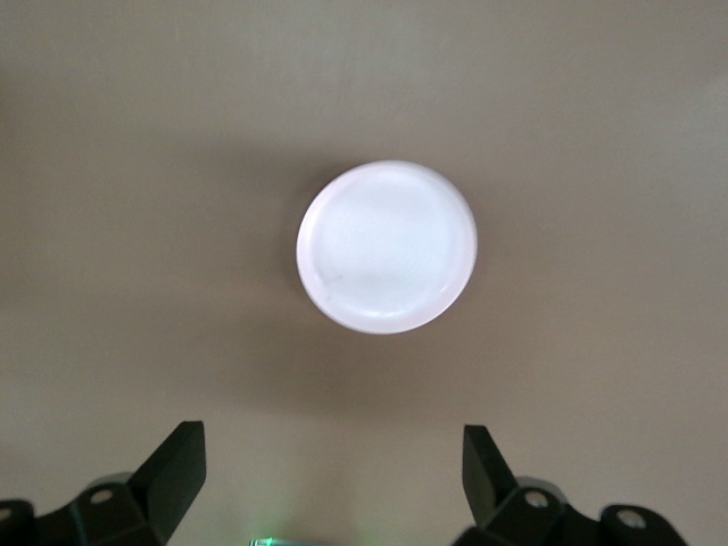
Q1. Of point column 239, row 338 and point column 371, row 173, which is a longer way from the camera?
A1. point column 239, row 338

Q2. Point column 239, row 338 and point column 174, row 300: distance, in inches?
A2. 3.2

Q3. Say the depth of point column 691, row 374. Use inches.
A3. 21.8

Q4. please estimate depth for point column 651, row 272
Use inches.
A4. 19.7

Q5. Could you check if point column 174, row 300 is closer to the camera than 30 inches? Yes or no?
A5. yes

